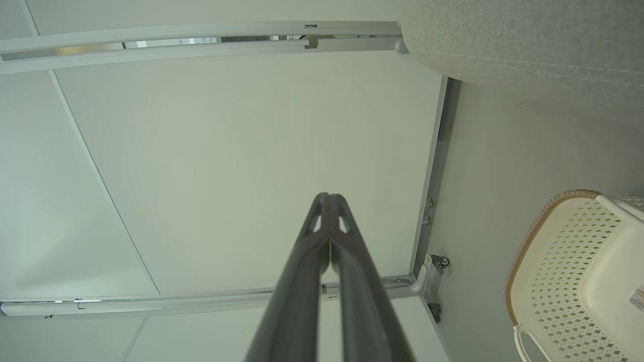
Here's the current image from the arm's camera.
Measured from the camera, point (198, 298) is 43.6 in away.
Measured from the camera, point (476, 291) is 30.5 in away.
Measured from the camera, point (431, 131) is 33.2 in away.
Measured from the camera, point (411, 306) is 38.3 in away.
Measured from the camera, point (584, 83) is 6.2 in away.
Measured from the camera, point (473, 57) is 10.1 in away.
